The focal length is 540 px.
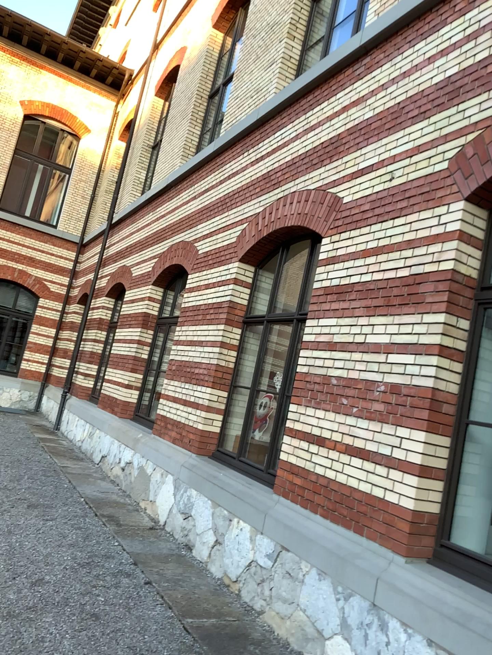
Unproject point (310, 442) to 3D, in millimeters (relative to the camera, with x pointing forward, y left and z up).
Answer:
(4402, -527, -993)

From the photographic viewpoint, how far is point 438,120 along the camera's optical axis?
3.99 metres

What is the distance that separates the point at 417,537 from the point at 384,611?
1.56 feet

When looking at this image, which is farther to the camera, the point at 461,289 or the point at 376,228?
the point at 376,228

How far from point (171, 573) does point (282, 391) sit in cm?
184

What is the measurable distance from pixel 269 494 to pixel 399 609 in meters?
1.71

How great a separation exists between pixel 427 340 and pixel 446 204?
948mm

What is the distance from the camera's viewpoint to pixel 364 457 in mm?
3830

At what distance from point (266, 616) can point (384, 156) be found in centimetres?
376

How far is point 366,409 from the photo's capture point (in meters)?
3.95

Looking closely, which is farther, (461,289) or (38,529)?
(38,529)

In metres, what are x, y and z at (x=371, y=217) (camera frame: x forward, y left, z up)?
(4.45, -1.04, 0.84)

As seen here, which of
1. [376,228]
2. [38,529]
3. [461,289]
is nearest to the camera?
[461,289]

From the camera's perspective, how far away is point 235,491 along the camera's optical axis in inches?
197

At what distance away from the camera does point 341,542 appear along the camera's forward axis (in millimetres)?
3736

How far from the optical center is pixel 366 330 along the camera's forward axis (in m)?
4.18

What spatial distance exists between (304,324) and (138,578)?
256cm

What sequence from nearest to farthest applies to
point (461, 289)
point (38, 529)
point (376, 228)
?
point (461, 289) → point (376, 228) → point (38, 529)

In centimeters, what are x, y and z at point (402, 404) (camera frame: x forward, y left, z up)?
(370, -107, -57)

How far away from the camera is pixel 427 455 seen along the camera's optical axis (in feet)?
11.2

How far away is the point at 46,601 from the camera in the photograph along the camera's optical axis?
149 inches

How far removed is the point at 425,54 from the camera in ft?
14.2
